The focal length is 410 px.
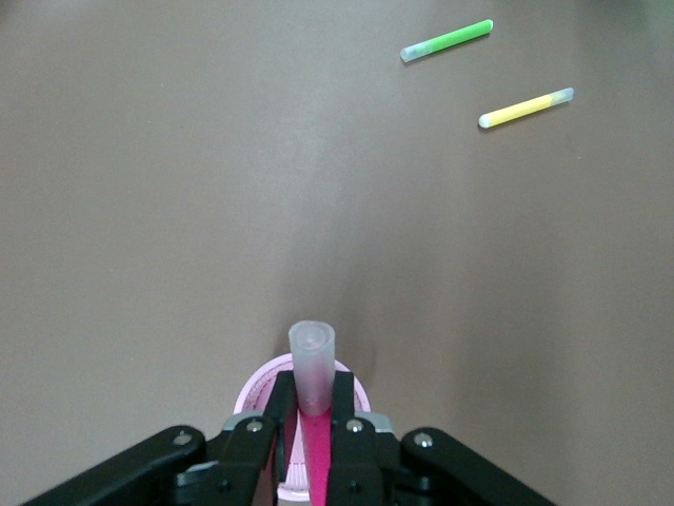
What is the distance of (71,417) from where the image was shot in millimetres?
334

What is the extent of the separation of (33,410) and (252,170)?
0.284 metres

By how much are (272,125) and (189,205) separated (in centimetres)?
12.4

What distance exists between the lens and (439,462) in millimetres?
101

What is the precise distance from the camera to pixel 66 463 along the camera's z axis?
0.324 m

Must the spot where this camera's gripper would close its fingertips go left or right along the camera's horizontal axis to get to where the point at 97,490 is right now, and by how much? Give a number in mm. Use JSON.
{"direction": "left", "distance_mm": 44}

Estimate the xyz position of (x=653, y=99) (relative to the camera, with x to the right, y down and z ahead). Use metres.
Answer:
(0.399, -0.201, 0.515)

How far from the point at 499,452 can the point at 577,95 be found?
43.0cm

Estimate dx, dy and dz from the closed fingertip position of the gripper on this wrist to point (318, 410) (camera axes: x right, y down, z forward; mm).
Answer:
(2, -4, -9)

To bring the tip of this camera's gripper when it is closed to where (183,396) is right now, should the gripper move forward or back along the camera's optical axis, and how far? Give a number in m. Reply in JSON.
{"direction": "forward", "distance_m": 0.184}

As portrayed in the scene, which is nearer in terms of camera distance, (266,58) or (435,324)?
(435,324)

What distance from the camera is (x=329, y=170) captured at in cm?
43.2

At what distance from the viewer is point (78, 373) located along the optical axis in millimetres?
345

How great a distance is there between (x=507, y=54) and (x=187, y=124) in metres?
0.398

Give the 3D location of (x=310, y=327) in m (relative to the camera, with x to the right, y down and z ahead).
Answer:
(-0.010, 0.025, 0.144)

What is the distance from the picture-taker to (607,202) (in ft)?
1.509

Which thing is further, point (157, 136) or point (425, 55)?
point (425, 55)

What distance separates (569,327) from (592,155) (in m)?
0.214

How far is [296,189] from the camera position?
42.1cm

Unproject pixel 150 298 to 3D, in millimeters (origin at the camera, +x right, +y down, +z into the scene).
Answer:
(-173, 38, 371)

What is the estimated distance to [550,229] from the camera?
44.1 centimetres

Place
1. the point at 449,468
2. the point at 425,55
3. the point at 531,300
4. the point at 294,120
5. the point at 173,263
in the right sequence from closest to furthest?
1. the point at 449,468
2. the point at 173,263
3. the point at 531,300
4. the point at 294,120
5. the point at 425,55

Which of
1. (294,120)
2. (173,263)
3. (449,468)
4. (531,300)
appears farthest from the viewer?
(294,120)

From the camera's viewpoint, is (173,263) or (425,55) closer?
(173,263)

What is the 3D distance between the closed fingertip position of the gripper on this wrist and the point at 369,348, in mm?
219

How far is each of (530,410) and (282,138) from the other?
14.40 inches

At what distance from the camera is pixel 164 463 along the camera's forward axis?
10.1 cm
